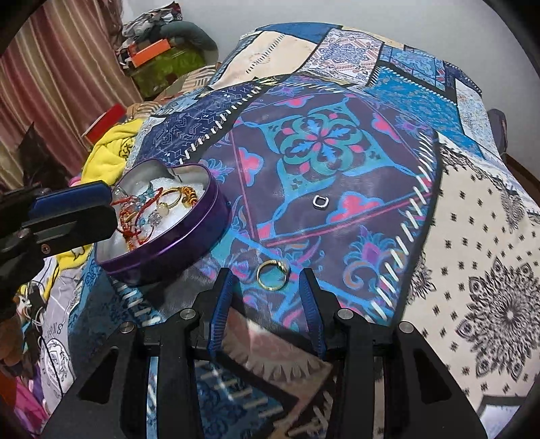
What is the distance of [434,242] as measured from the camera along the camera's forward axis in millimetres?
112

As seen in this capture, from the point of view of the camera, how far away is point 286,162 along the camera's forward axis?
0.523 feet

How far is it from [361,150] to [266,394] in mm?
176

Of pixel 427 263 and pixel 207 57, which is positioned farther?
pixel 207 57

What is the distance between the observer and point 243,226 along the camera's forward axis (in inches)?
5.61

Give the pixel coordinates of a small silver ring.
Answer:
(320,202)

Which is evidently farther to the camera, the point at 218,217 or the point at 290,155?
the point at 290,155

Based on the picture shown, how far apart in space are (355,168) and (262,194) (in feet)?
0.238

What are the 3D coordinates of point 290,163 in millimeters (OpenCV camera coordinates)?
(22, -47, 158)

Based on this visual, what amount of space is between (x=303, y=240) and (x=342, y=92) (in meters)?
0.176

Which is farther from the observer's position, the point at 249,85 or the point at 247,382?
the point at 249,85

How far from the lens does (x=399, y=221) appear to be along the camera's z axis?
4.82 inches

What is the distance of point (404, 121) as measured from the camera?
0.504 ft

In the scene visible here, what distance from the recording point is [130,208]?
0.444 feet

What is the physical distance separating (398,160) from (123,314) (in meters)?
0.234

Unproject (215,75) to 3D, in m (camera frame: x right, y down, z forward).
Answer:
(-0.119, -0.372, 0.417)

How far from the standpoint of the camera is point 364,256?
0.123 m

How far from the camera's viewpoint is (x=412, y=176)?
124 mm

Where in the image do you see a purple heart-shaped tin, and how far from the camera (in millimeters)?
[189, 230], 115 millimeters

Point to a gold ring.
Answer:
[272, 270]
